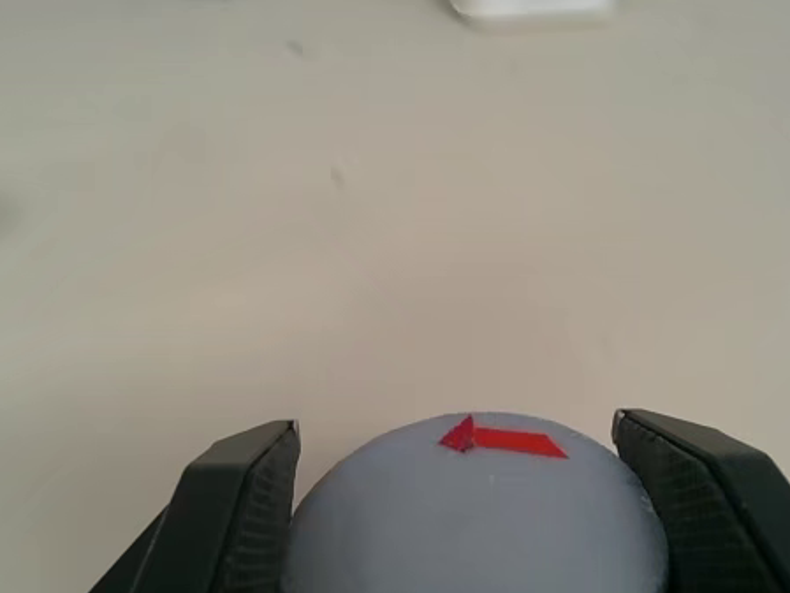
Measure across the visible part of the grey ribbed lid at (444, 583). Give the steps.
Real size ≈ 4.3 cm
Endpoints: (284, 583), (664, 583)
Apparent size = 664 − 284 = 380 px
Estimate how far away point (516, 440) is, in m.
0.090
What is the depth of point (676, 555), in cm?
8.0
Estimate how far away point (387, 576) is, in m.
0.075
